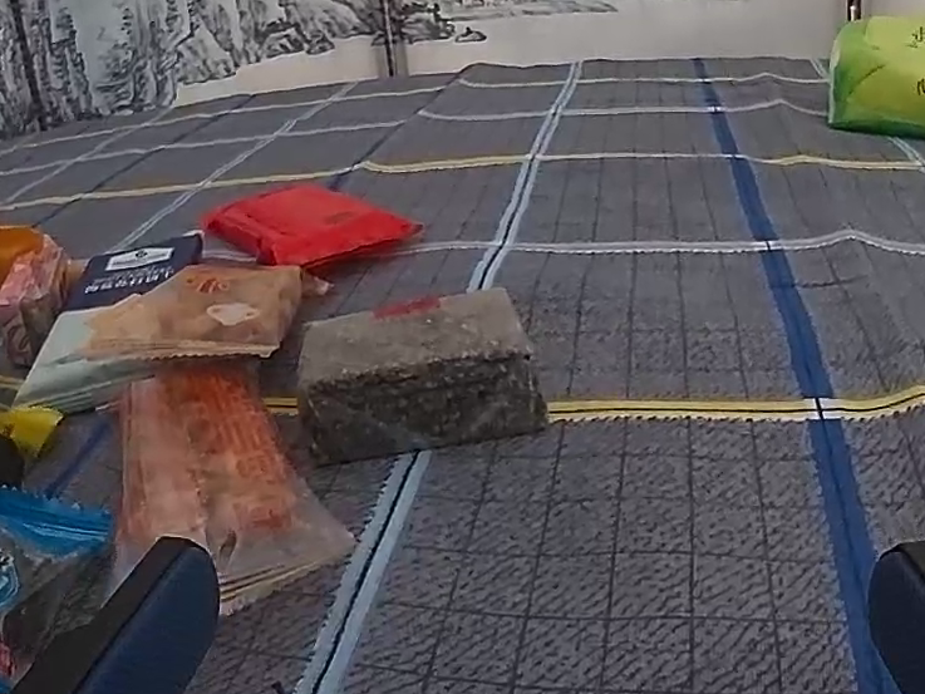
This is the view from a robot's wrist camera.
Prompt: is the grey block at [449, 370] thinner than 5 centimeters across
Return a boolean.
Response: True

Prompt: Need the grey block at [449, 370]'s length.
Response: 5.8 centimeters.

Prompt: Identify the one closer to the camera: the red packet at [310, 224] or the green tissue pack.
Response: The red packet.

